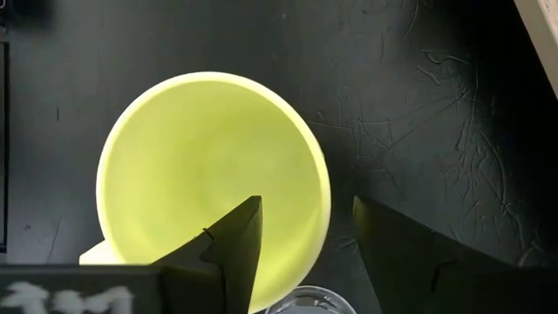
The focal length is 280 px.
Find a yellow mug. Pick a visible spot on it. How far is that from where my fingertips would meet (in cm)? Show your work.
Where the fingertips would meet: pixel (309, 205), depth ≈ 10.9 cm
Yellow mug: pixel (212, 143), depth ≈ 14.8 cm
Ahead = object depth − fingertip depth = 14.8 − 10.9 = 3.9 cm
Right of the fingertips ≈ -4.7 cm
Down from the fingertips ≈ -2.6 cm
Total distance = √(ahead² + right² + down²) = √(3.9² + (-4.7)² + (-2.6)²) = 6.6 cm
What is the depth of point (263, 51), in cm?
18.4
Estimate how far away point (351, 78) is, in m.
0.17
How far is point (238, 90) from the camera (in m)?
0.10
